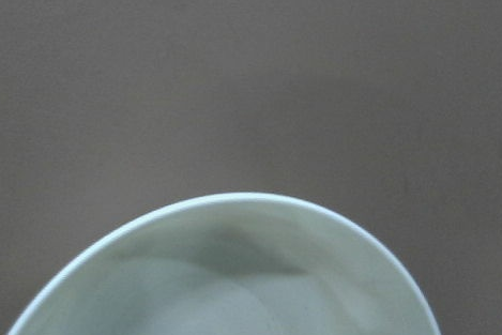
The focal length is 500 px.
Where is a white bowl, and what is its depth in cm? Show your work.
Pixel: (233, 201)
Opposite edges: (43, 288), (419, 288)
Apparent size = 419 - 43 = 376 px
Actual size ≈ 9.6 cm
Depth = focal length · actual size / apparent size = 500 · 9.6 / 376 = 12.8 cm
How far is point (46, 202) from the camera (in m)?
0.150
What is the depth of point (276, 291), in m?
0.167
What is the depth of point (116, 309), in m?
0.152
